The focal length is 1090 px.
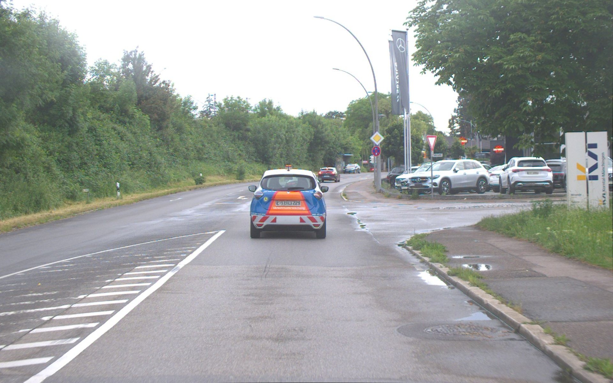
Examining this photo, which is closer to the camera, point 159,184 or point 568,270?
point 568,270

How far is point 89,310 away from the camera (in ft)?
38.7

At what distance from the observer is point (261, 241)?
2283 cm

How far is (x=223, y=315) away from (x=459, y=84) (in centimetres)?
2004

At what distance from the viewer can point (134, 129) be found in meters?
72.6

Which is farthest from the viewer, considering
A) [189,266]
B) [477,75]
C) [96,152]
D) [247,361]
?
[96,152]

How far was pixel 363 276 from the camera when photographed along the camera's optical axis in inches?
618

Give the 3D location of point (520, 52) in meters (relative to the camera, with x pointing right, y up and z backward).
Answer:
(5.19, 3.22, -26.27)

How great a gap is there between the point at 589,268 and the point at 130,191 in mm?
42780

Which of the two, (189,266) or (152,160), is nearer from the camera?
(189,266)

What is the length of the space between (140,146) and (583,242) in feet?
182

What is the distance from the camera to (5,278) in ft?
52.6

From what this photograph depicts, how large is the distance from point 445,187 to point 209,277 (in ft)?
117

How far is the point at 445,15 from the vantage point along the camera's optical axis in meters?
29.3

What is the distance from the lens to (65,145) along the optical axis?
54423 millimetres

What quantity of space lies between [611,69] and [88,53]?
37.4 meters

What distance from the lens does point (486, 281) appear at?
13.5 m

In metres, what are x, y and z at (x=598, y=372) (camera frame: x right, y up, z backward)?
(2.14, -1.34, -7.99)

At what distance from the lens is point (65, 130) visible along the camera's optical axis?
55.4 metres

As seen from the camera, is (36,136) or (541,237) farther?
(36,136)

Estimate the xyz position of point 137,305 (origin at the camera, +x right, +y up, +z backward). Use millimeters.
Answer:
(-1866, -1304, -12212)

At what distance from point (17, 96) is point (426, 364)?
37049 mm

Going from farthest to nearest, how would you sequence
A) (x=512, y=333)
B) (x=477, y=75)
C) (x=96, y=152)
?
(x=96, y=152) → (x=477, y=75) → (x=512, y=333)
